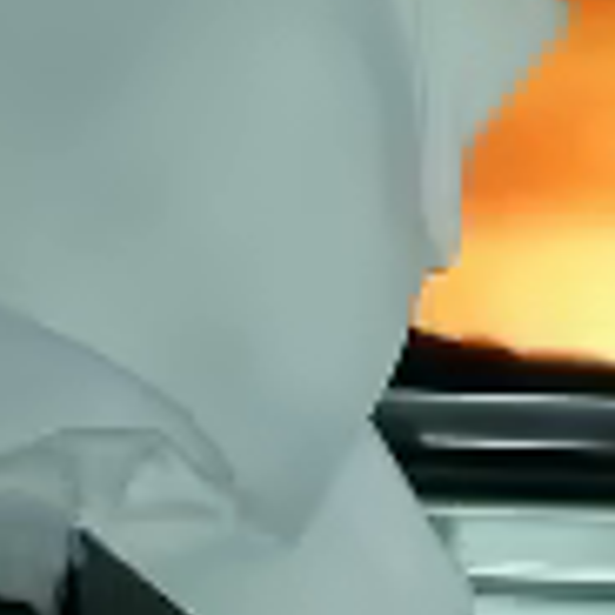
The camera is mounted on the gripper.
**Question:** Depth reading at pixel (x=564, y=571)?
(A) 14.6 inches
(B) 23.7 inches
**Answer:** (A)

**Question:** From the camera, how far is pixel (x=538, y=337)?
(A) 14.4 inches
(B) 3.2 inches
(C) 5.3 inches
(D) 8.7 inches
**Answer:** (A)

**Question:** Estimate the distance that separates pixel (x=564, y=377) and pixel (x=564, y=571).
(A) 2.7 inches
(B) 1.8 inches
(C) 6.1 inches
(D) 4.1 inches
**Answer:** (B)

